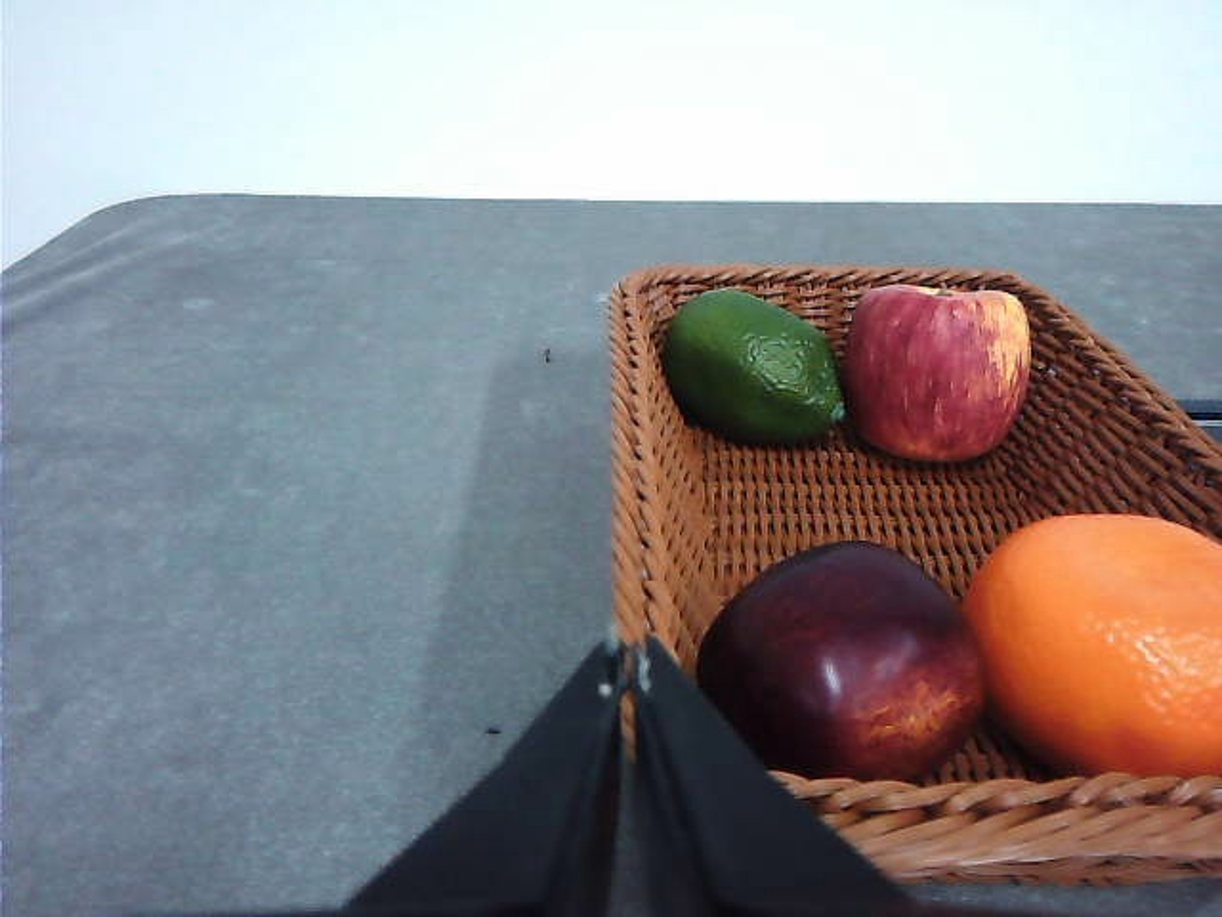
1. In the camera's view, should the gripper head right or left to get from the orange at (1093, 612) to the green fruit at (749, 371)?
left
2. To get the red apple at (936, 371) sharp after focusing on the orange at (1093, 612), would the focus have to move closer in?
no
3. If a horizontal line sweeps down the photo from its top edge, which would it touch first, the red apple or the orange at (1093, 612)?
the red apple
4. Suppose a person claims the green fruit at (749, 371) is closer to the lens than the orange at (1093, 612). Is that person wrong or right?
wrong
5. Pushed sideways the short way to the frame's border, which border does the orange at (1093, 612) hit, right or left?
right
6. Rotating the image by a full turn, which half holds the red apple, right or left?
right
